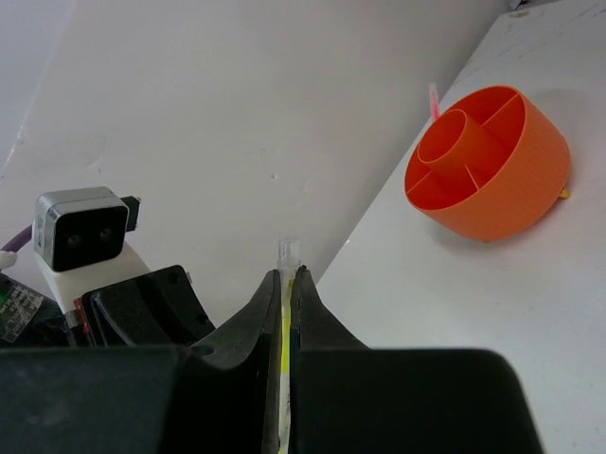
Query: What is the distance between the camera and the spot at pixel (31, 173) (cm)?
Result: About 58.4cm.
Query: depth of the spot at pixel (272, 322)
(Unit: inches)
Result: About 3.6in.
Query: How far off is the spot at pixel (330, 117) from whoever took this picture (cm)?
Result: About 64.2cm.
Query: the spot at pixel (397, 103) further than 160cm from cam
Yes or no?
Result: No.
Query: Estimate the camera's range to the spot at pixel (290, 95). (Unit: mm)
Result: About 616mm.
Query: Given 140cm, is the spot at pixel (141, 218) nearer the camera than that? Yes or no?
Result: Yes.
